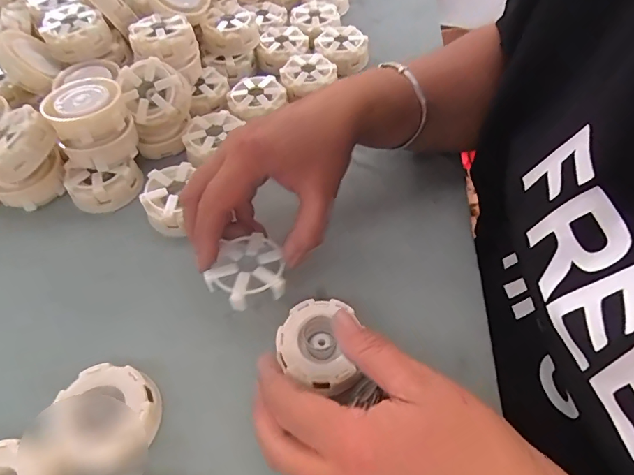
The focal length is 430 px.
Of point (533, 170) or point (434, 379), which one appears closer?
point (434, 379)

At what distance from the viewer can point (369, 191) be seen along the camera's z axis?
380 millimetres

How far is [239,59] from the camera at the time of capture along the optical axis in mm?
466

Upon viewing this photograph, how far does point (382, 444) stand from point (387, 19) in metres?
0.502

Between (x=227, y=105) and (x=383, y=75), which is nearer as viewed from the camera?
(x=383, y=75)

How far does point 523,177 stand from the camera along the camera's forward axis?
0.280 metres

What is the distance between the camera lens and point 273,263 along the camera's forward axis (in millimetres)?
304

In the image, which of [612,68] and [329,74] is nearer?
[612,68]

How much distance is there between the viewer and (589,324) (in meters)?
0.214

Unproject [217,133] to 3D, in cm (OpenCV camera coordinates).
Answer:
(-9.3, -9.7, 39.9)

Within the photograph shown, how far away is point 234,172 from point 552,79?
0.706ft

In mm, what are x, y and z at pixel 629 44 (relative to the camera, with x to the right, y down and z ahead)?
(163, -101, 222)

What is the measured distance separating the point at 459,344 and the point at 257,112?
283 millimetres

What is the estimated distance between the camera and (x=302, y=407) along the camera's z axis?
224mm

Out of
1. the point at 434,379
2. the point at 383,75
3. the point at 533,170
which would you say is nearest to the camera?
the point at 434,379

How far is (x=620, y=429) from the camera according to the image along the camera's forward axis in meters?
0.203

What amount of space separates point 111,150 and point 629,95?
14.17 inches

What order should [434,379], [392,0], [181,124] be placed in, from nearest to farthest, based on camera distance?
[434,379] → [181,124] → [392,0]

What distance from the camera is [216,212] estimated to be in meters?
0.280

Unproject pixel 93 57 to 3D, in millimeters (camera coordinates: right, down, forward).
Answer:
(-219, -176, 418)

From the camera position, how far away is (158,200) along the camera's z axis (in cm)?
35.3

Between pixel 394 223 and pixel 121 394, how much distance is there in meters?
0.240

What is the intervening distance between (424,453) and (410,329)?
119 millimetres
